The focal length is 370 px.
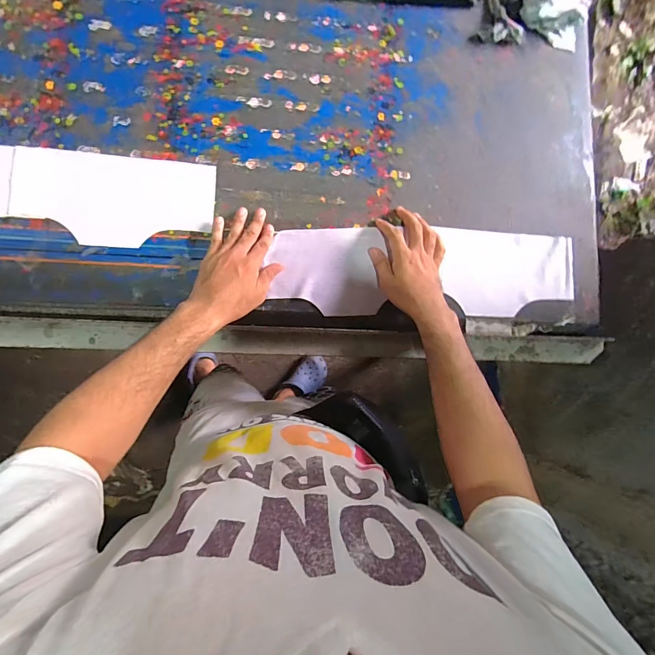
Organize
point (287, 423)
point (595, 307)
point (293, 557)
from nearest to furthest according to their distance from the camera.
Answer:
point (293, 557) → point (287, 423) → point (595, 307)

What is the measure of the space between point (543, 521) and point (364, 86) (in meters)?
0.66

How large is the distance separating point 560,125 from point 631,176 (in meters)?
1.01

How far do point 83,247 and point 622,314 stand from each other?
4.543 feet

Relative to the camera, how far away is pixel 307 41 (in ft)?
1.97

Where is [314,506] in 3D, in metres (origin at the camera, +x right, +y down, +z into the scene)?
(-0.012, 0.153, 0.322)

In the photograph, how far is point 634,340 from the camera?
1081mm

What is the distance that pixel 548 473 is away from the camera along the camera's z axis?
126.9cm

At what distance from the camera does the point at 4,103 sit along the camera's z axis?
53.3 centimetres

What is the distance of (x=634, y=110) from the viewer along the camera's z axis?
1.42 m

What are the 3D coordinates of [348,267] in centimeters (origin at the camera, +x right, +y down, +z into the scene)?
(3.3, -9.6, 58.9)

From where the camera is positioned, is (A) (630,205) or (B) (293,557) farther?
(A) (630,205)

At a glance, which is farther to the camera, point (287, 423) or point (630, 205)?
point (630, 205)

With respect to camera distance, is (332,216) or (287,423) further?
(332,216)

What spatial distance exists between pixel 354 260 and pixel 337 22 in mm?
407

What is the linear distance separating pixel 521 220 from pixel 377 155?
0.889 ft

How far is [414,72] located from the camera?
626 mm

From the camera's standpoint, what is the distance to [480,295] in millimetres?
619

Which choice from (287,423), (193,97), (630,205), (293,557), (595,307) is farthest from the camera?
(630,205)

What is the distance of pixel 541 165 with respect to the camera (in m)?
0.65

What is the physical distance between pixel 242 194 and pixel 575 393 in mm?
1268

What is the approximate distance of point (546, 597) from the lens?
0.30 metres

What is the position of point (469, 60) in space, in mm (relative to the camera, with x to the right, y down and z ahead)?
(246, -466, 642)
